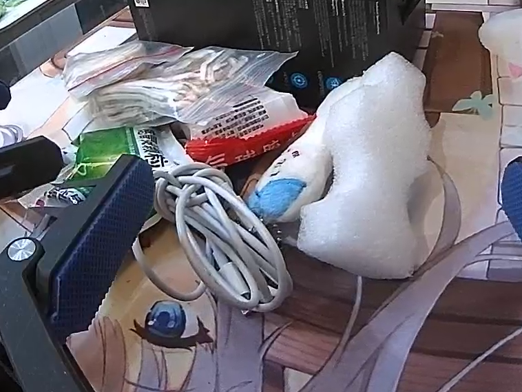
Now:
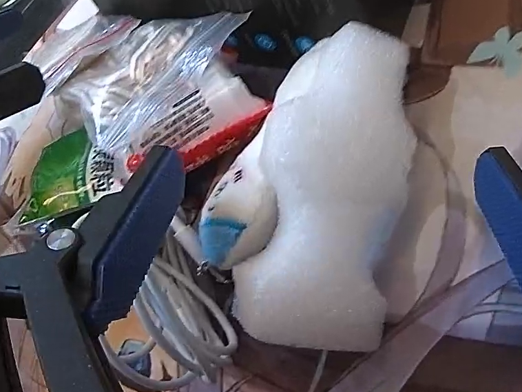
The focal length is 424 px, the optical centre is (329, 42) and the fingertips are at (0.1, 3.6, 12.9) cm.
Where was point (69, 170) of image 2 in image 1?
[120, 148]
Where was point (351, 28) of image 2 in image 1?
[392, 56]
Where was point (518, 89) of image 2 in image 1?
[491, 127]
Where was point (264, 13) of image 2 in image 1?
[309, 54]
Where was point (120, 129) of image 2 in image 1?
[196, 112]
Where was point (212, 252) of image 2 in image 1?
[279, 202]
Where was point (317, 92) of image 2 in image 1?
[367, 95]
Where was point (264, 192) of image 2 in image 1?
[319, 164]
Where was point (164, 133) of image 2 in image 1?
[224, 125]
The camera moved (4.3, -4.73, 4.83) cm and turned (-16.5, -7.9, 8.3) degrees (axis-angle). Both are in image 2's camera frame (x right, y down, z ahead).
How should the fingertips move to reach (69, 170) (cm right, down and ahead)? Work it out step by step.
Match in image 1: (120, 148)
Lens distortion: too large to triangulate
Depth ≈ 15.2 cm
Right of the camera ≈ -11.2 cm
Down from the camera ≈ 5.5 cm
Offset = (right, down, depth) - fingertips = (-11.2, 5.5, 15.2) - (0.1, 3.6, 12.9) = (-11.3, 1.9, 2.3) cm
If I closed now, would that point be between the fingertips? no
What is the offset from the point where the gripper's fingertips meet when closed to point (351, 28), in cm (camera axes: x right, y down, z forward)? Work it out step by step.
Match in image 1: (392, 56)
Lens distortion: small
Without the rotation = (392, 56) rotated by (16.5, 7.9, -8.3) degrees = (449, -84)
Shift in y = -84 - 28 = -112 px
Pixels from centre = -84 - 42 = -126 px
Depth = (focal length × move down - pixels from centre × move ahead) / shift = (424 × (-4.73) - (-126) × 4.83) / (-112) = (-2005.52 - (-608.58)) / (-112) = -1396.94 / (-112) = 12.5 cm
Right of the camera = (x - centre x) × depth / focal length = (351 - 329) × 12.5 / 424 = 0.6 cm
Down from the camera = (y - centre y) × depth / focal length = (28 - 42) × 12.5 / 424 = -0.4 cm
Offset = (right, down, depth) - fingertips = (0.6, -0.4, 12.5) - (0.1, 3.6, 12.9) = (0.5, -4.0, -0.4) cm
If I closed now, would that point be between the fingertips? no
